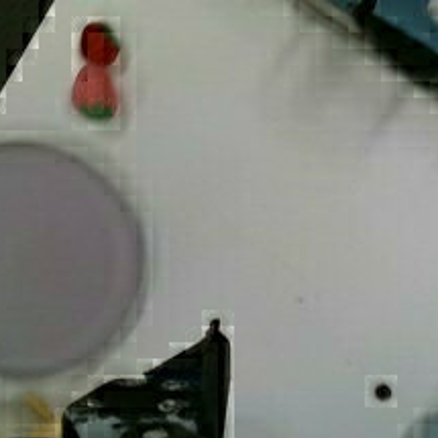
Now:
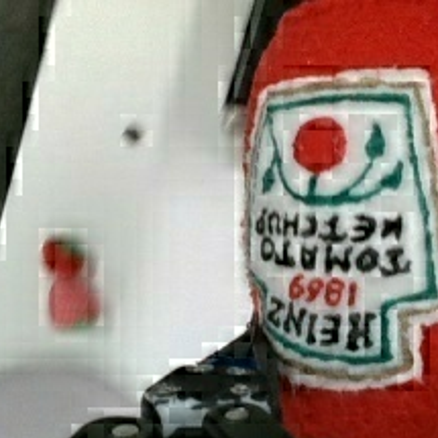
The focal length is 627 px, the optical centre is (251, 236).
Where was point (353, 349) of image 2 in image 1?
out of view
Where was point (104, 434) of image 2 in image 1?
on the gripper
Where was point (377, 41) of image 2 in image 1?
out of view
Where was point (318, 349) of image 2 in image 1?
out of view
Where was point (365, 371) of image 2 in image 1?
out of view
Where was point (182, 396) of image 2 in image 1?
on the gripper
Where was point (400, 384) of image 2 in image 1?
out of view
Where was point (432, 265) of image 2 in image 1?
out of view
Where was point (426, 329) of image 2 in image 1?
out of view
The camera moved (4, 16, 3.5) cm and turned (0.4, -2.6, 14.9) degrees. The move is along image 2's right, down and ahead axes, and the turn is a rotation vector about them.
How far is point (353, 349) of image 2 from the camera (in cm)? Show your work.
Match in image 1: out of view, so can't triangulate
Estimated depth ≈ 13.3 cm
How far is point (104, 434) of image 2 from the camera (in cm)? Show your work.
Match in image 1: it moves with the camera, so can't triangulate
Estimated depth ≈ 10.1 cm
